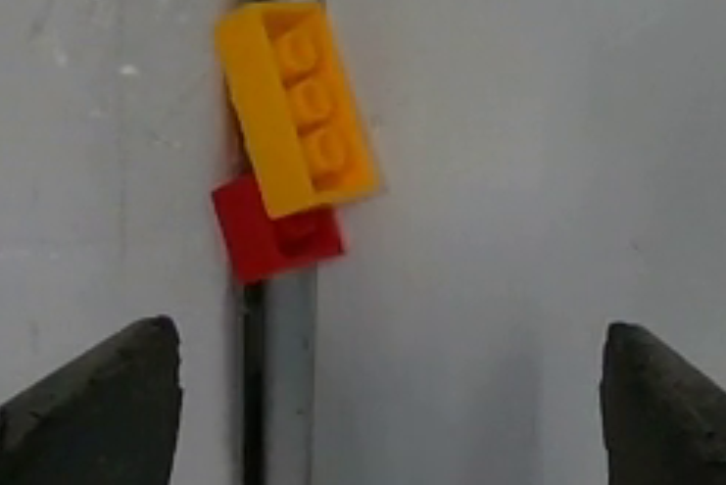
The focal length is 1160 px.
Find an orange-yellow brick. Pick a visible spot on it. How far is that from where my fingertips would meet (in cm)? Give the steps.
Where the fingertips would meet: pixel (384, 351), depth ≈ 14.9 cm
Orange-yellow brick: pixel (289, 89), depth ≈ 18.1 cm
Ahead = object depth − fingertip depth = 18.1 − 14.9 = 3.2 cm
Right of the fingertips ≈ -1.6 cm
Down from the fingertips ≈ -3.7 cm
Total distance = √(ahead² + right² + down²) = √(3.2² + (-1.6)² + (-3.7)²) = 5.1 cm
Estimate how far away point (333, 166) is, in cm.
17.9
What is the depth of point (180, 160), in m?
0.187
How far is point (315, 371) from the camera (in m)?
0.199
